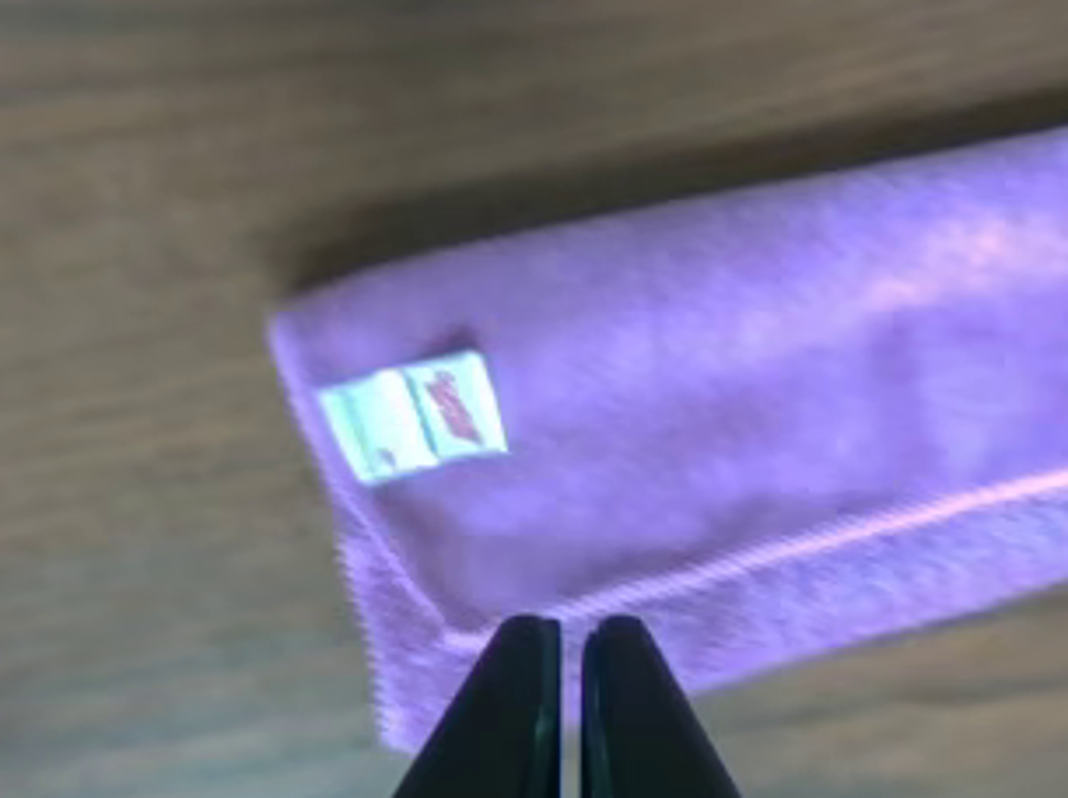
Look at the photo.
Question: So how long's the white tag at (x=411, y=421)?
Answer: 0.032 m

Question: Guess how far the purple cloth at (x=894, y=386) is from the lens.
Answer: 0.255 m

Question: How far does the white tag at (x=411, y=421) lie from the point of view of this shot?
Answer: 0.232 m

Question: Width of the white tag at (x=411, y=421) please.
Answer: 0.021 m

